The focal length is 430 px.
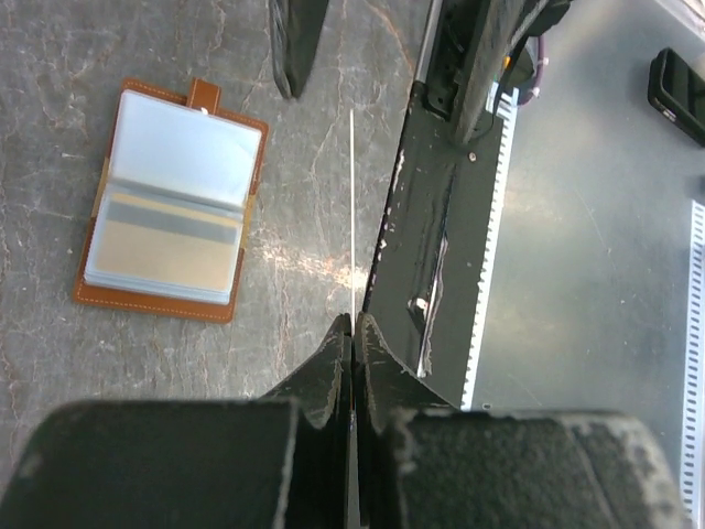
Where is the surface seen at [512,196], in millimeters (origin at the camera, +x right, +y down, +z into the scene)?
(164, -74, 461)

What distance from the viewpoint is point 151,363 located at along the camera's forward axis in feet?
0.98

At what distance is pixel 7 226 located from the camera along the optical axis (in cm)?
27.2

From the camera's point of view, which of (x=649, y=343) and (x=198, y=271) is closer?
(x=198, y=271)

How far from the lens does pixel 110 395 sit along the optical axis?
0.935ft

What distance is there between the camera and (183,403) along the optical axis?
0.03m

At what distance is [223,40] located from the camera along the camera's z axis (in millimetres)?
348

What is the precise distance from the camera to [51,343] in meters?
0.27

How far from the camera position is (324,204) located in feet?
1.21

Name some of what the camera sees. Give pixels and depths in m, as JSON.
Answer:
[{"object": "tan credit card", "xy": [353, 198], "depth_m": 0.381}]

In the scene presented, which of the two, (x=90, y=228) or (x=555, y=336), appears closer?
(x=90, y=228)

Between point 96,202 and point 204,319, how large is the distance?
0.11m

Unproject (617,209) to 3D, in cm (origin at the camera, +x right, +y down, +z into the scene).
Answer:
(32.3, -7.0, 53.5)

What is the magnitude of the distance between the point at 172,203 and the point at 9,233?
0.324 feet

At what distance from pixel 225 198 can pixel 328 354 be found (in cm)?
25.1

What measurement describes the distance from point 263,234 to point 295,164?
6.6 cm

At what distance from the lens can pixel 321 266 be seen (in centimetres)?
36.0

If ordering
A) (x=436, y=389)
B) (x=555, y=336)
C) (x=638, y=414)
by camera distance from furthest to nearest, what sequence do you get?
1. (x=638, y=414)
2. (x=555, y=336)
3. (x=436, y=389)
